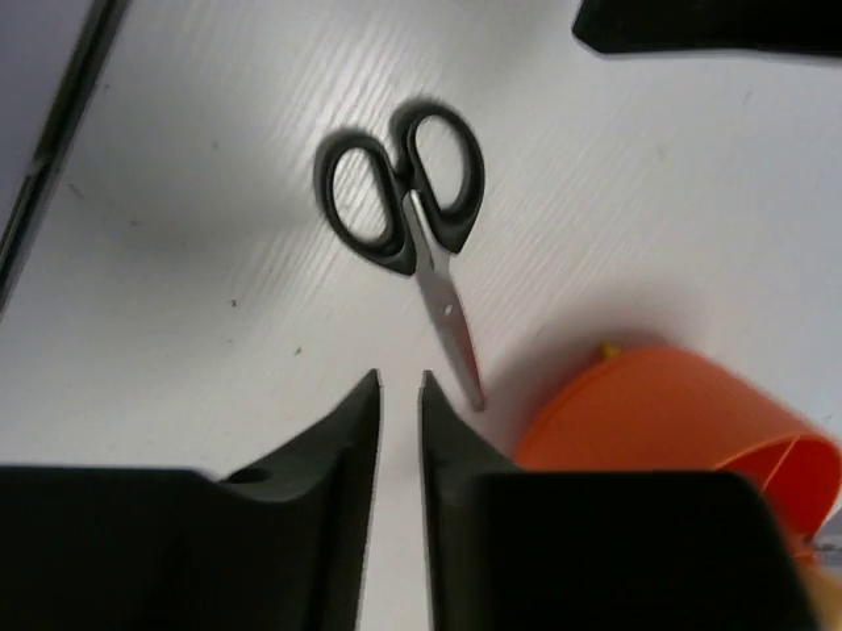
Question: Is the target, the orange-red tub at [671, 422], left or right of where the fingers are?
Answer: Right.

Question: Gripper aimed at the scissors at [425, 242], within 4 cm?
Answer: Yep.

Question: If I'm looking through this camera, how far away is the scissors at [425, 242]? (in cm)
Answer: About 21.6 cm.

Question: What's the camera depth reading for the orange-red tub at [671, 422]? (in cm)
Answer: About 22.3 cm.

